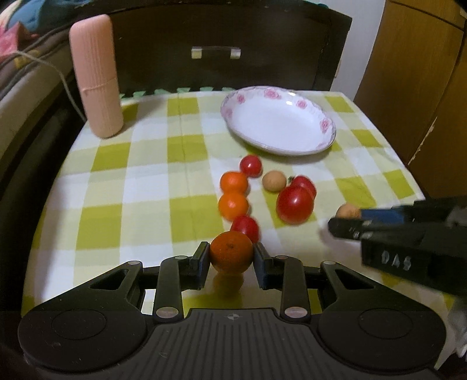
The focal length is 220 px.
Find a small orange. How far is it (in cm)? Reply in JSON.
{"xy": [231, 251], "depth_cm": 14.0}
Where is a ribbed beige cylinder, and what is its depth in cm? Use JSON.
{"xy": [91, 36], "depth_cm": 16.5}
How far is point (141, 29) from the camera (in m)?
0.285
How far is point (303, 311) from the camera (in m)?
0.061
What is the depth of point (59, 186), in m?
0.232
